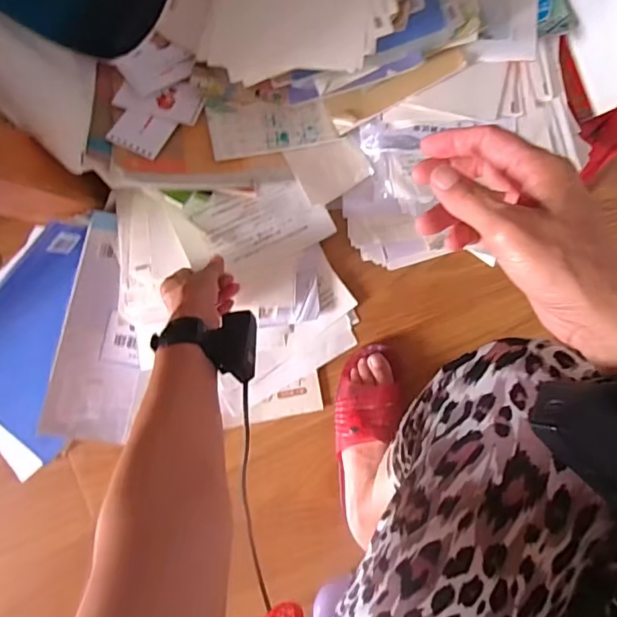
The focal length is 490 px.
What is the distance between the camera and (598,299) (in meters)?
0.21

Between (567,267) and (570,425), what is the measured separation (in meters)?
0.07

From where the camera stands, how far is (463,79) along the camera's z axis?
58.6 centimetres

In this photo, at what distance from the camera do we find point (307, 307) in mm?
667

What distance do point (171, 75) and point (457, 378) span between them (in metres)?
0.55

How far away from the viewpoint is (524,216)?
223mm

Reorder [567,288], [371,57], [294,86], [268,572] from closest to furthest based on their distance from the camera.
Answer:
[567,288] → [371,57] → [294,86] → [268,572]

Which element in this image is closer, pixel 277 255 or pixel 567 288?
pixel 567 288

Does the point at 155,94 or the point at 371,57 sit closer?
the point at 371,57

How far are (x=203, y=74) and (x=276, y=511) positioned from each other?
0.58m

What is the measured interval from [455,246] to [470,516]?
0.15m

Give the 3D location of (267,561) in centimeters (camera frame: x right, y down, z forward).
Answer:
(-4.8, 31.5, 69.2)

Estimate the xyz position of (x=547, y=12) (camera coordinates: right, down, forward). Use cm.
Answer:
(31.6, -39.2, 57.2)

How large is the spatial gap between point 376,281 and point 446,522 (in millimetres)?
403

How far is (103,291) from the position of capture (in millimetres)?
690

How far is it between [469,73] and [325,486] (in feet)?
1.93

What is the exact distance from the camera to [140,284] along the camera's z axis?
2.200ft

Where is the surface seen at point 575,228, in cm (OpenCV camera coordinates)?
(12.7, -3.9, 21.9)

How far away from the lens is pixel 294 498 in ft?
2.32

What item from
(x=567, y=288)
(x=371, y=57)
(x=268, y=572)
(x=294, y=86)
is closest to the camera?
(x=567, y=288)

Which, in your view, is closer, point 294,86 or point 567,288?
point 567,288

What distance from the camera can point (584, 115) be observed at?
60.3 centimetres

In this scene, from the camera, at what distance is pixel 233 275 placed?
65.2 cm
